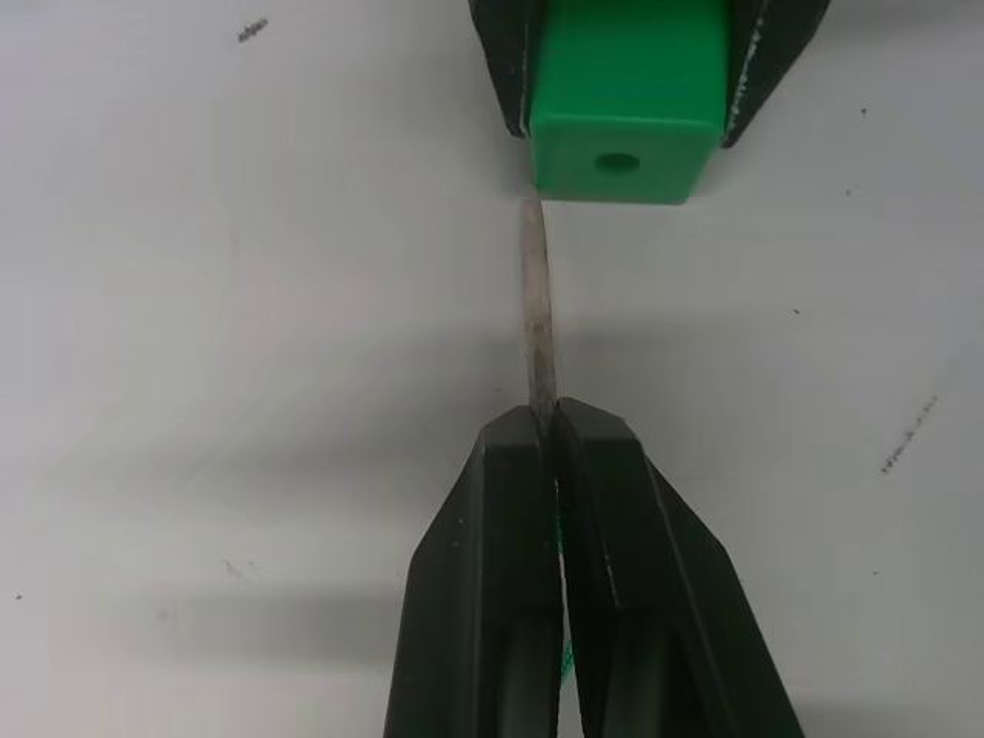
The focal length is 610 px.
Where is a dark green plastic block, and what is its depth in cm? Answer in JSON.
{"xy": [626, 116], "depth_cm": 8.6}
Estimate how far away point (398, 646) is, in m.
0.06
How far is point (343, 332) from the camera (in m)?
0.12
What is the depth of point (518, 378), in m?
0.11
